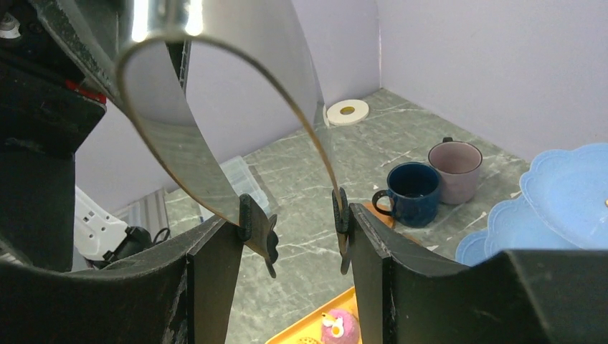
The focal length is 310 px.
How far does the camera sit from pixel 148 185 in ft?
2.665

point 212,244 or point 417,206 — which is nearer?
point 212,244

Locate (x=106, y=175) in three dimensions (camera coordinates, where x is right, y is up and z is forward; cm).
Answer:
(-49.2, -1.3, 74.7)

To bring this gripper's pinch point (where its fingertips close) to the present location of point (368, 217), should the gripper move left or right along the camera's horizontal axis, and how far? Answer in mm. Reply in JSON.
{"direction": "right", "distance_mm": 29}

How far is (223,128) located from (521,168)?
2.242ft

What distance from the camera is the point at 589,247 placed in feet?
0.873

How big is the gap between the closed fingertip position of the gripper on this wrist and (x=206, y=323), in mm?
68

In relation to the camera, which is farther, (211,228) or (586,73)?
(586,73)

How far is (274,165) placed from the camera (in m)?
0.797

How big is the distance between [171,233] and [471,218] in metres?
0.621

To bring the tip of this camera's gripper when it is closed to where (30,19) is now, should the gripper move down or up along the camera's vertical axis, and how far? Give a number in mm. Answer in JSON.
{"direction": "up", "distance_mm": 87}

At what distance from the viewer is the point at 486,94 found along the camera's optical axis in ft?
2.120

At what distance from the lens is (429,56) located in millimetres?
744

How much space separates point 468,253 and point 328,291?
0.232 metres

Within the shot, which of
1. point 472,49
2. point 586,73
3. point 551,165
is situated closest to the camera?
point 551,165

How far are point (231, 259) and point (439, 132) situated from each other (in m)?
0.717

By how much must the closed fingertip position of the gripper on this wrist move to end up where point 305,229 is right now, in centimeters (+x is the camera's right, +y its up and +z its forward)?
(-0.3, -9.9, 47.2)

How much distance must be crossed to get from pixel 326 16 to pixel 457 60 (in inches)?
13.30

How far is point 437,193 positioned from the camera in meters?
0.515

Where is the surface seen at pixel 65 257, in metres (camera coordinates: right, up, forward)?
(-0.111, -0.040, 0.140)

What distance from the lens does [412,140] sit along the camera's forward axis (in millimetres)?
743

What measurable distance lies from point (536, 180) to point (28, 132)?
1.396 ft

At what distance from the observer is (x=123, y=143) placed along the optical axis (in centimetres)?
72.7

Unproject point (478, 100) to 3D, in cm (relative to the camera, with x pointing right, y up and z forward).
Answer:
(36.6, 15.1, 66.9)

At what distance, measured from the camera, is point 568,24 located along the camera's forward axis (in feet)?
1.522

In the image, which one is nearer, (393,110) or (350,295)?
(350,295)

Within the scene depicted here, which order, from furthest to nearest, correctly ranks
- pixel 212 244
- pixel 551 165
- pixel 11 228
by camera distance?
pixel 551 165 → pixel 11 228 → pixel 212 244
